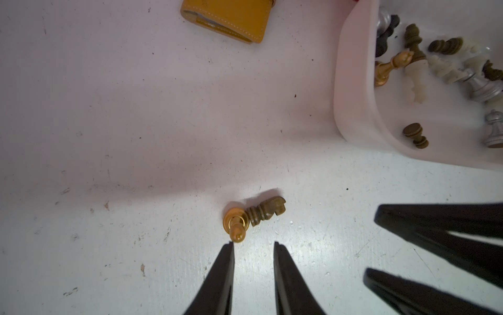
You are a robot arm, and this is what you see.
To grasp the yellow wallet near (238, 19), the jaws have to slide left.
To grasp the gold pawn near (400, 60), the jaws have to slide right.
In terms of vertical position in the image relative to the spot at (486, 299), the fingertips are further up.
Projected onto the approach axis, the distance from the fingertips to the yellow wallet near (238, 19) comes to 13.5 centimeters.
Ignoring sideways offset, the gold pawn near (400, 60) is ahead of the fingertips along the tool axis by 11.8 centimeters.
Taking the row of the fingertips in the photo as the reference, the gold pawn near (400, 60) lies above it.
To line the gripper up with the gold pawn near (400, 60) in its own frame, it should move 13.7 centimeters right and 8.7 centimeters up.
